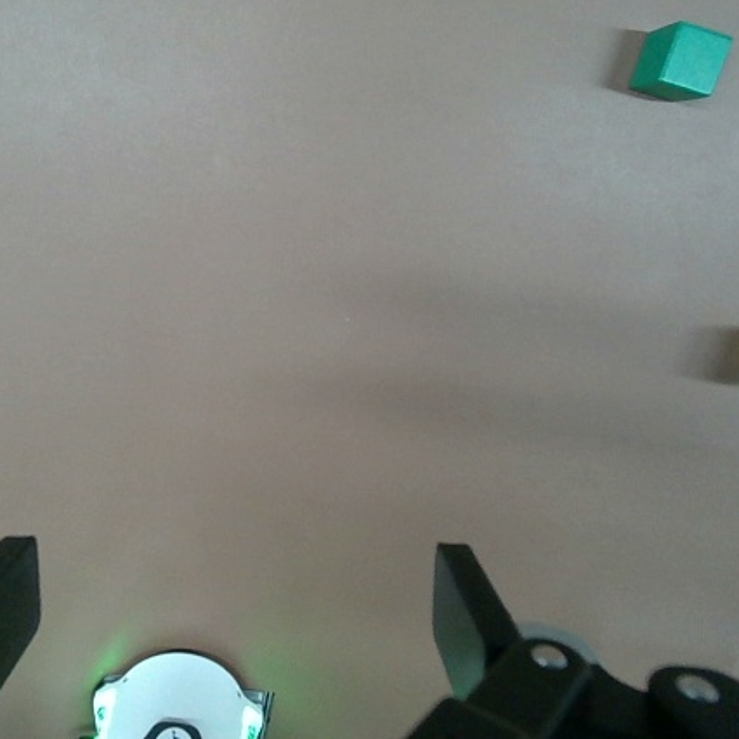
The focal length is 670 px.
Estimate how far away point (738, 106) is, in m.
0.614
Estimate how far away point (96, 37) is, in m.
0.586
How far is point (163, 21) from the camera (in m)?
0.584
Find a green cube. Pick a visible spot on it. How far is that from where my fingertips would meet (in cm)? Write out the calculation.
Where the fingertips would meet: pixel (236, 584), depth ≈ 16.4 cm
Green cube: pixel (684, 54), depth ≈ 55.4 cm
Ahead = object depth - fingertip depth = 55.4 - 16.4 = 39.0 cm
Right of the fingertips ≈ 34.8 cm
Down from the fingertips ≈ -29.1 cm
Distance = √(ahead² + right² + down²) = √(39.0² + 34.8² + (-29.1)²) = 59.8 cm
